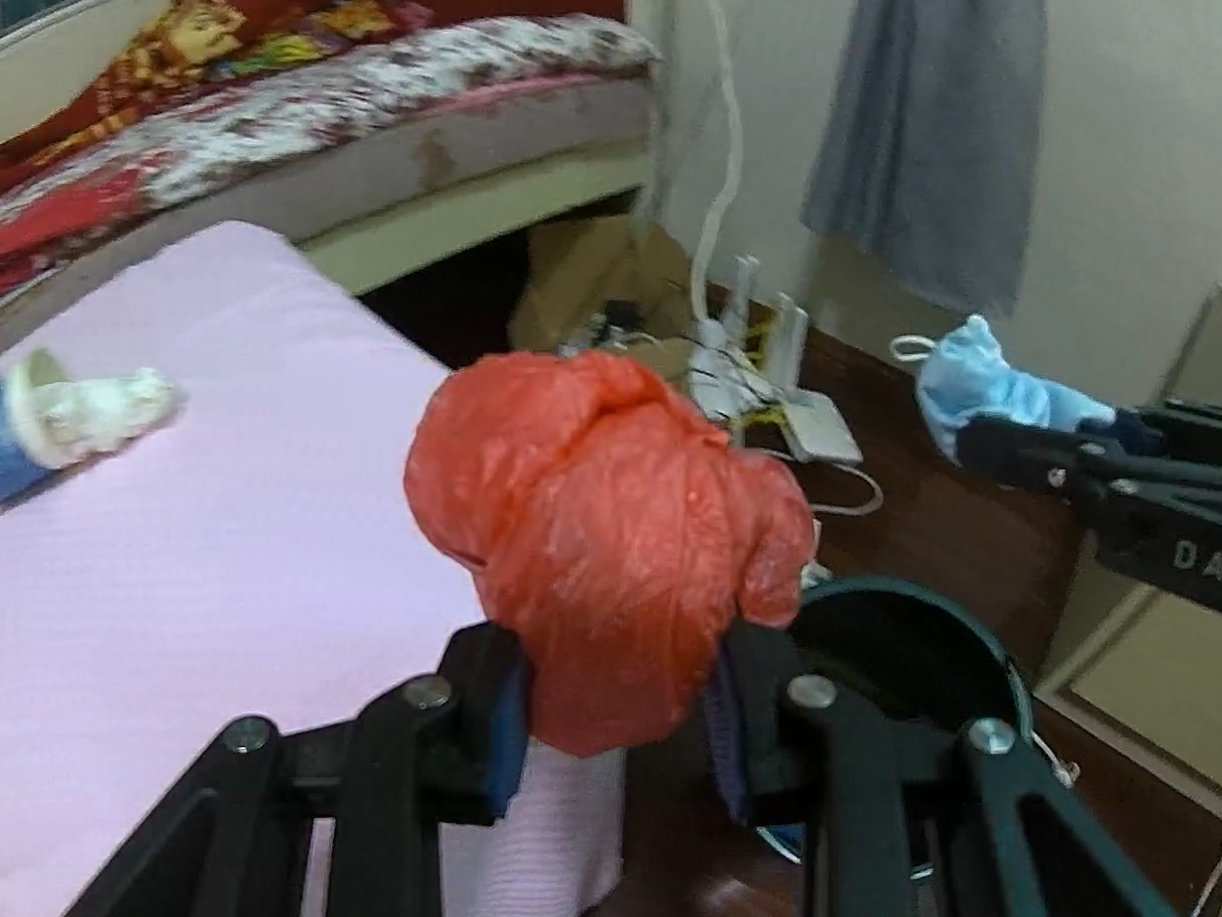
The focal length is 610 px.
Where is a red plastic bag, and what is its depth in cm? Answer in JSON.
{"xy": [609, 524], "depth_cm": 8.4}
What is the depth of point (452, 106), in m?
0.694
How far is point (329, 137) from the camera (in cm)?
58.3
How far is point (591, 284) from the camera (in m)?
1.080
